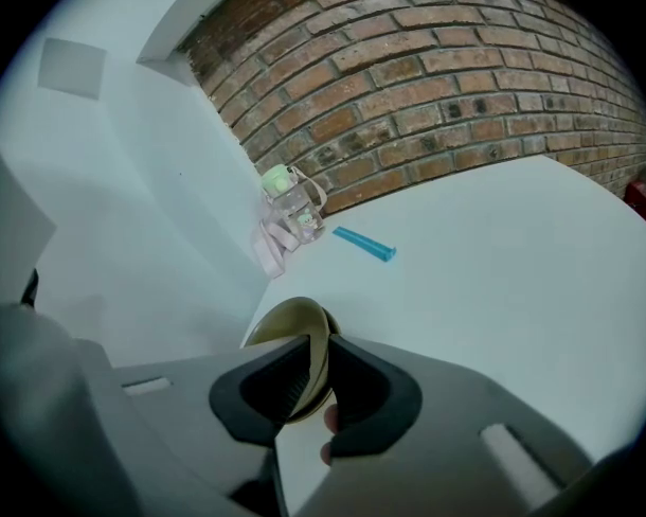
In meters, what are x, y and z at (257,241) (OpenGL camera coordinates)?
(-0.142, 0.038, -0.329)

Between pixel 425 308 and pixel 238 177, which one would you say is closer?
pixel 425 308

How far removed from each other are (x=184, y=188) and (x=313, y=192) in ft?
0.91

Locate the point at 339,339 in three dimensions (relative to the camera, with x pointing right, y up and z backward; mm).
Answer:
(10, -50, -92)

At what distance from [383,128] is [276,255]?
1.203ft

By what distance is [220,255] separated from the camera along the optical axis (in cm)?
27.5

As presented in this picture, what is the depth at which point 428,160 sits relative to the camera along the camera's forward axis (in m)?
0.30

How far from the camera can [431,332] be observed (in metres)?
0.13

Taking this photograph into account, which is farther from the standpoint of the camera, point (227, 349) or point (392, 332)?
point (227, 349)

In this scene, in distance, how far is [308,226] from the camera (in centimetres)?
34.9

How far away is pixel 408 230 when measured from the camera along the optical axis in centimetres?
24.7

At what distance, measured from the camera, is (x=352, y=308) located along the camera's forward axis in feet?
0.64

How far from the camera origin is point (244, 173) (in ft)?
1.17

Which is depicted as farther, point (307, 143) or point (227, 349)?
point (307, 143)

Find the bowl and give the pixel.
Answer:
(295, 332)

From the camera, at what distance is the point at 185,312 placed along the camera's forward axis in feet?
0.65

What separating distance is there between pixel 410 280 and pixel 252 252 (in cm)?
31.4

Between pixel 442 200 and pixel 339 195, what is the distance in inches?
9.52
